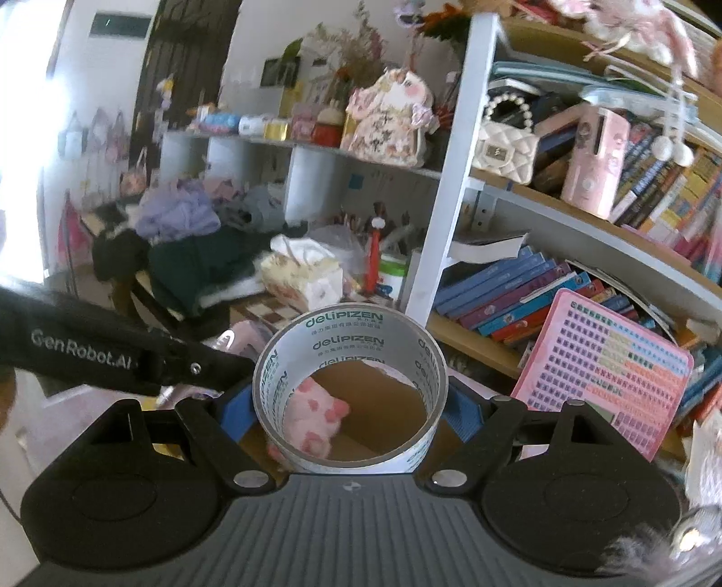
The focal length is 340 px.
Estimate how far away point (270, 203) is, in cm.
70.5
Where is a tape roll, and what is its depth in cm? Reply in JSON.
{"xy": [337, 333], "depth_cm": 15.9}
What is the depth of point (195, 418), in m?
0.078
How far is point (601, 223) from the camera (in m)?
0.401
